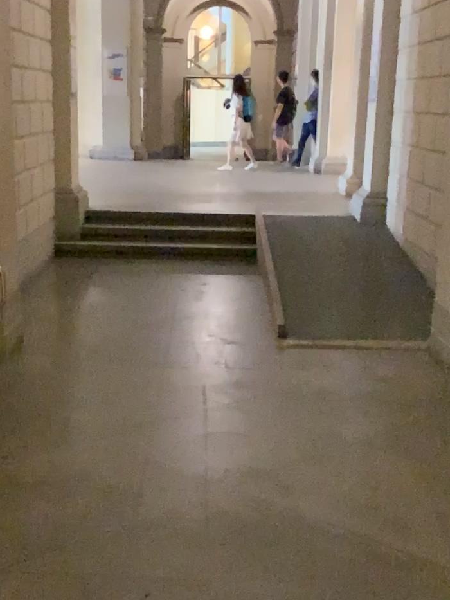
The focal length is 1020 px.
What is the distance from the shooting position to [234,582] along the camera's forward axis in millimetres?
3276

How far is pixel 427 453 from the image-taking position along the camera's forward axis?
14.9 feet

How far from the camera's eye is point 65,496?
3.95m

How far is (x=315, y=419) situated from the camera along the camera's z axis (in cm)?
493

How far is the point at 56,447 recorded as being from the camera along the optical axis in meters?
4.47

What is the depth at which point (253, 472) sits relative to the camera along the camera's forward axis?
4.25 m
